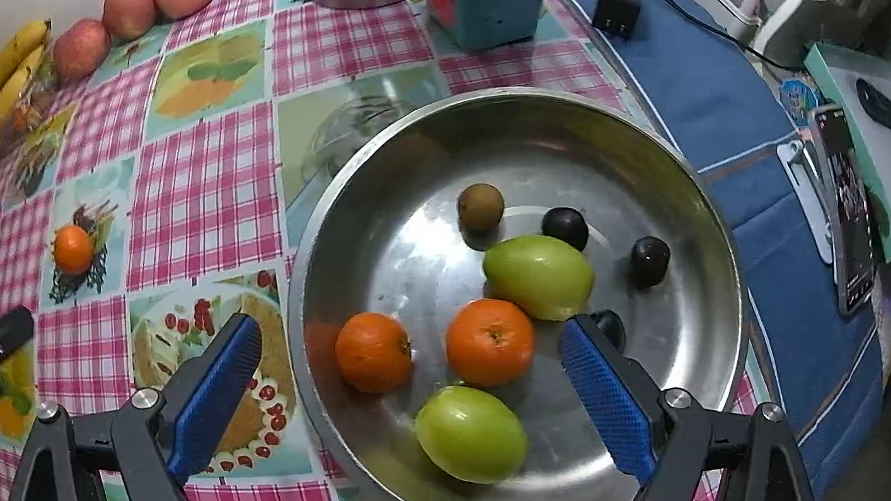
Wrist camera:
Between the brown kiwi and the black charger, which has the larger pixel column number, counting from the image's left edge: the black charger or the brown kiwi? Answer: the black charger
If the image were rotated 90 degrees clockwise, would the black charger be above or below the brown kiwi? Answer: below
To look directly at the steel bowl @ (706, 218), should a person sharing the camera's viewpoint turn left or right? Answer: right
